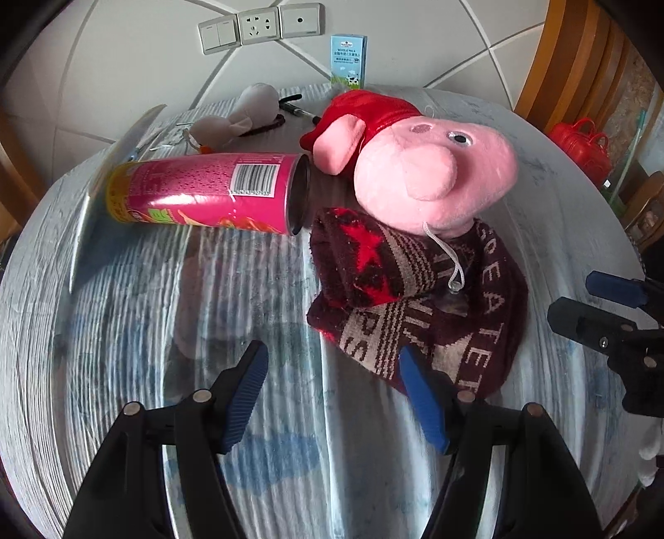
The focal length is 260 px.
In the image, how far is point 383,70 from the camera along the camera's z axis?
0.460m

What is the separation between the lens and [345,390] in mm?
158

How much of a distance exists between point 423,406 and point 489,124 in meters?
0.509

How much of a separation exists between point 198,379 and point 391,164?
19.3 centimetres

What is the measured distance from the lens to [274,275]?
0.198 meters

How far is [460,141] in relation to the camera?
12.2 cm

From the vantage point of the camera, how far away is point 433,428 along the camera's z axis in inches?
2.73

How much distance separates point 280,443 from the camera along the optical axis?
5.61 inches

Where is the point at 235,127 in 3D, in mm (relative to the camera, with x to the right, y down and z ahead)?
(-116, -187, 253)

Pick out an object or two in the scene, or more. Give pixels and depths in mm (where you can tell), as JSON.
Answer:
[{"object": "pink snack can", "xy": [207, 193], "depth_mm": 167}, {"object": "milk carton", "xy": [347, 62], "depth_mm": 279}, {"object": "red basket", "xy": [581, 145]}, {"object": "flat white board", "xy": [97, 181]}, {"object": "pen", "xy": [296, 108], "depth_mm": 316}, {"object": "dark red knitted hat", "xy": [419, 298], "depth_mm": 151}]

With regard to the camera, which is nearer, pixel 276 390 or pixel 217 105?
pixel 276 390

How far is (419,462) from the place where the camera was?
134mm

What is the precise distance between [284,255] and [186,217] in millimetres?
92

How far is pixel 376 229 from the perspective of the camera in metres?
0.152

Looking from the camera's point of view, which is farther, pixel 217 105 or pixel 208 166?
pixel 217 105

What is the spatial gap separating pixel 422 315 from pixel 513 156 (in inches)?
4.80

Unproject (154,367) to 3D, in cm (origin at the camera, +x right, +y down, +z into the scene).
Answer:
(-14.3, 6.9, 16.0)

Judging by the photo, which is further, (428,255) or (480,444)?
(428,255)
